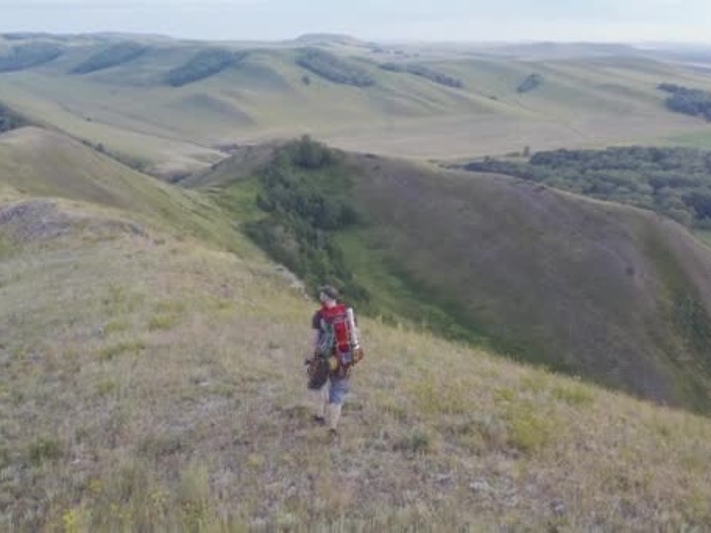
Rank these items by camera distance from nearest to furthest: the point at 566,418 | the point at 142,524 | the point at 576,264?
the point at 142,524 → the point at 566,418 → the point at 576,264

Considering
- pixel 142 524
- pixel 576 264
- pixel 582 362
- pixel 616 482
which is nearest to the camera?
pixel 142 524

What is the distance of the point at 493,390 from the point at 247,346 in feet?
17.3

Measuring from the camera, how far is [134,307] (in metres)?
17.9

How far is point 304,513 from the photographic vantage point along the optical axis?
7.77 m

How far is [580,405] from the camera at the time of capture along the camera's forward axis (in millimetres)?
13267

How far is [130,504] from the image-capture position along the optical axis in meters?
7.83

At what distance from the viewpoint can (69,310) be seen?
18012 mm

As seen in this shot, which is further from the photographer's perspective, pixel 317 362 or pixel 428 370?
pixel 428 370

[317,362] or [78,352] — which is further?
[78,352]

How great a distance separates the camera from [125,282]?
20.8 m

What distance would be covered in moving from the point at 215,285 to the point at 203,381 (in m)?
10.1

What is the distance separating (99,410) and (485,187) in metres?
72.6

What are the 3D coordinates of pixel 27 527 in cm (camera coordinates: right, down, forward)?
(-374, 298, 764)

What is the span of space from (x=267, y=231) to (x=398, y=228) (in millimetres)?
17232

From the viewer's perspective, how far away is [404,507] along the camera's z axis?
26.3 ft

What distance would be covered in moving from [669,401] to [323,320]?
45.2 m

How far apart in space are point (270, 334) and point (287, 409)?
5279mm

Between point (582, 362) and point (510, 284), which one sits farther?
point (510, 284)

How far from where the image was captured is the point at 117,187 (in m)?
61.1

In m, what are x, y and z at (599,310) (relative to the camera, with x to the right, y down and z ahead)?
(20.67, 3.77, 58.59)

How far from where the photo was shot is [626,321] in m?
57.0

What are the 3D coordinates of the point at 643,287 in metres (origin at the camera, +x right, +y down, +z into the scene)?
(25.02, 1.83, 60.31)
